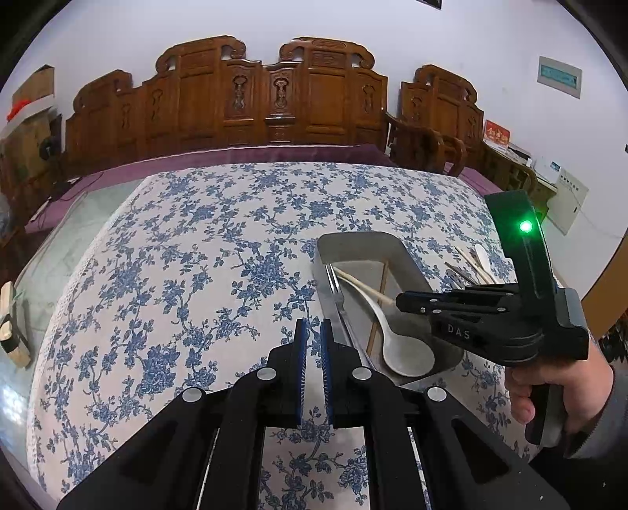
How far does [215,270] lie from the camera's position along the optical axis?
0.325m

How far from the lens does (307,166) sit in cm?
62.8

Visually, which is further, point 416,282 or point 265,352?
point 416,282

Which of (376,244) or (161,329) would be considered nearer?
(161,329)

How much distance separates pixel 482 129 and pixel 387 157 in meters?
0.935

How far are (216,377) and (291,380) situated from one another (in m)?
0.183

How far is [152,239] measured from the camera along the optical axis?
366mm

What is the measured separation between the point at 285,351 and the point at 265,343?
0.170 m

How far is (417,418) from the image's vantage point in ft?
0.200

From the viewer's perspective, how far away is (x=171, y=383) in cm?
20.3

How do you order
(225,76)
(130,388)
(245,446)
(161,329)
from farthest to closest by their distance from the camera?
(225,76), (161,329), (130,388), (245,446)

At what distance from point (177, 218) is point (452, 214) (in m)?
0.624

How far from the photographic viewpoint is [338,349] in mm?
94

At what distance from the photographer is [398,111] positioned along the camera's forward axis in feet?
3.915

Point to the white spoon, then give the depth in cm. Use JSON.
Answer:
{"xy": [397, 345], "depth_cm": 25.6}

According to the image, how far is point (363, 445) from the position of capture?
17.9 cm

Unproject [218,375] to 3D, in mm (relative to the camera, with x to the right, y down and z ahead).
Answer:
(-98, 113, 219)

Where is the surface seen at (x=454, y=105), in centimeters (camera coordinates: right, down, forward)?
(93.0, -106.6, 112.5)
